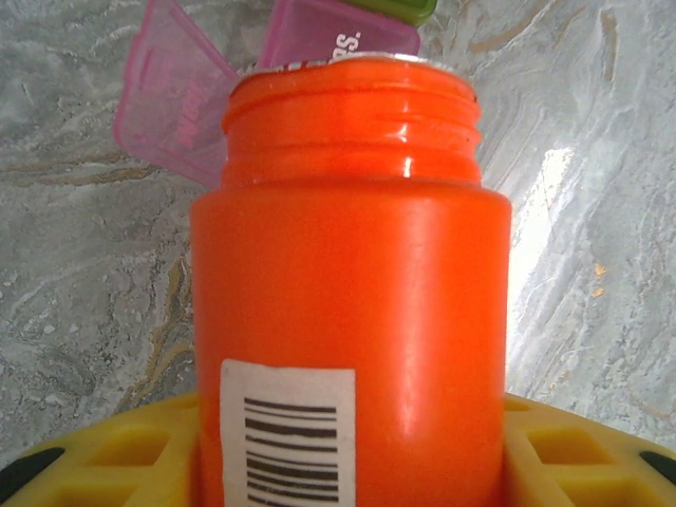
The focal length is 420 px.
[INFO] the orange-red bottle at [349, 275] vs the spot at pixel [158, 240] farther: the spot at pixel [158, 240]
[INFO] 3D distance between the orange-red bottle at [349, 275] and the spot at pixel [180, 126]: 97 mm
[INFO] distance camera to the spot at pixel [472, 177]: 67 mm
